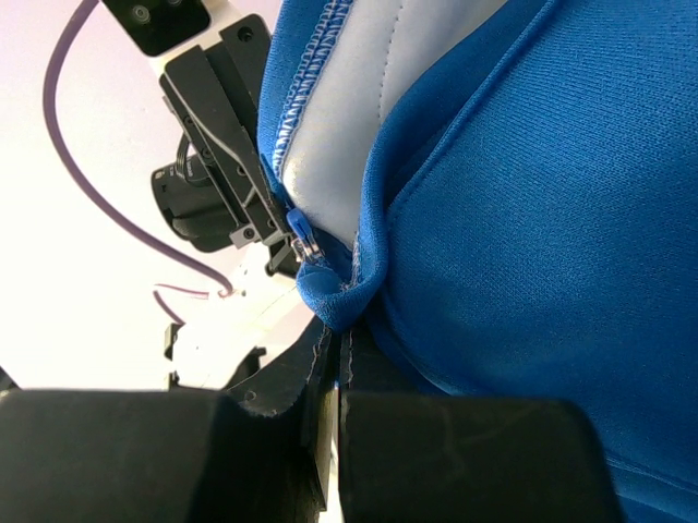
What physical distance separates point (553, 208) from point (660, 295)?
3.3cm

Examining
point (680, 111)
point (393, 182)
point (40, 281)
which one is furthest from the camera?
point (40, 281)

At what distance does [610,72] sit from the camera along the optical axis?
10.0 cm

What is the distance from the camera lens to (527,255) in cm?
11.5

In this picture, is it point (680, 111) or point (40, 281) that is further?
point (40, 281)

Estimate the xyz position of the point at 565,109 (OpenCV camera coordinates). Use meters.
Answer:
(0.051, -0.037, 0.105)

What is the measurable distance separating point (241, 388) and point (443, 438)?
0.178ft

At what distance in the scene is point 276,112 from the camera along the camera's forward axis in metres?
0.123

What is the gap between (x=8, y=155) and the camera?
58.6 cm

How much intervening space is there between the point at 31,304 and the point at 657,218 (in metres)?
0.825

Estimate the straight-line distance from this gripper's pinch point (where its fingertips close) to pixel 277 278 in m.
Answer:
0.215

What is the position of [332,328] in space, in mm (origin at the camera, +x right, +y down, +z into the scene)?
(-7, 18, 114)

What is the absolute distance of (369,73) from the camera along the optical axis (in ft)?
0.386

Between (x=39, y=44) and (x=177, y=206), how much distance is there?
0.455m

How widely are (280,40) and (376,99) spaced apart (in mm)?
30

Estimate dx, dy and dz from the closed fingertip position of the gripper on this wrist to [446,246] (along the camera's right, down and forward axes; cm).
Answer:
(3.1, -2.2, -2.5)

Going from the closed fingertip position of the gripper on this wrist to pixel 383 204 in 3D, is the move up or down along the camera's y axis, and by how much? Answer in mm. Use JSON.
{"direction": "up", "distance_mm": 35}

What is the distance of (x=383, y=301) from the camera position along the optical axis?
13.1cm

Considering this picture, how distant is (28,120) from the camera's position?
0.572 m

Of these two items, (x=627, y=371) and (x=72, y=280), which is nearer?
(x=627, y=371)

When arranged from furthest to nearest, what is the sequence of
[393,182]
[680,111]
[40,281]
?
[40,281], [393,182], [680,111]

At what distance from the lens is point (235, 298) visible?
0.383 m

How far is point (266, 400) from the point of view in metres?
0.069

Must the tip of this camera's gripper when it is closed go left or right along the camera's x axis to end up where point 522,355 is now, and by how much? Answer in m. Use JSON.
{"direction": "right", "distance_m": 0.052}

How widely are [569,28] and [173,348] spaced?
438mm

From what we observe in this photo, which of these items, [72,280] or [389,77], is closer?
[389,77]

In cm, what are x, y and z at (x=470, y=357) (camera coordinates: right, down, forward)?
(3.4, 2.9, 12.8)
